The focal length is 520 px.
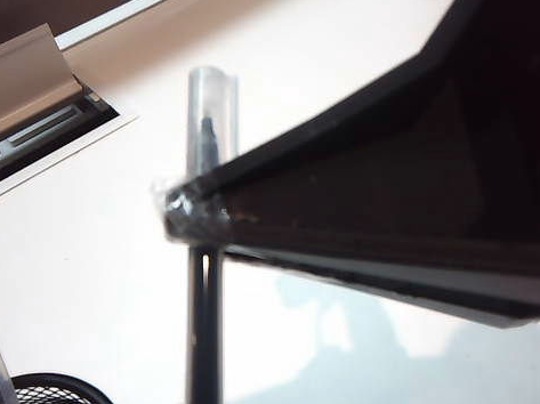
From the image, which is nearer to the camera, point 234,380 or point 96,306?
point 234,380

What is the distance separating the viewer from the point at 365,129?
0.330 feet

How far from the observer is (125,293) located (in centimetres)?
33.8

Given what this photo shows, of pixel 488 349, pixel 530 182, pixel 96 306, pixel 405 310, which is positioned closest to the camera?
pixel 530 182

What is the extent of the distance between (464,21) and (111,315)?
0.292 m

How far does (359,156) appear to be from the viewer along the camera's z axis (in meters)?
0.102

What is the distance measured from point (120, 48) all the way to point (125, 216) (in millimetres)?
236

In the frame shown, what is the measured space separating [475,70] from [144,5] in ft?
1.819

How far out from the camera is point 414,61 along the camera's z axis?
0.095 meters

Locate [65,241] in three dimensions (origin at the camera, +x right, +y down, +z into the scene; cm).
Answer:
(-14.9, 2.9, 37.3)

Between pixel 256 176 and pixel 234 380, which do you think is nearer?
pixel 256 176

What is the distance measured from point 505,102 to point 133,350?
10.69 inches

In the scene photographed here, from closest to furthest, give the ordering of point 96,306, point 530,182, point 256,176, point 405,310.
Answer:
point 530,182
point 256,176
point 405,310
point 96,306

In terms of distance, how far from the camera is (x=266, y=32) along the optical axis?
534mm

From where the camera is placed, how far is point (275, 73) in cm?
48.5

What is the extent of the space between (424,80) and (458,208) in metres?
0.024

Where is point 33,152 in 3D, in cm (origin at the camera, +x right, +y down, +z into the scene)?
(-20.4, -4.3, 44.4)

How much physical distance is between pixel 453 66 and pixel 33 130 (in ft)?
1.462

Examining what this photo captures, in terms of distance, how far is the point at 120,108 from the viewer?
47.2cm

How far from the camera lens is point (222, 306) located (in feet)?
0.360

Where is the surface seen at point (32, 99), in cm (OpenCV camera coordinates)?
(-22.6, -9.7, 49.4)

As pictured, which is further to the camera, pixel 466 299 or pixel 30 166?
pixel 30 166

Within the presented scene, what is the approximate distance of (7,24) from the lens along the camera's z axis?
19.02 inches
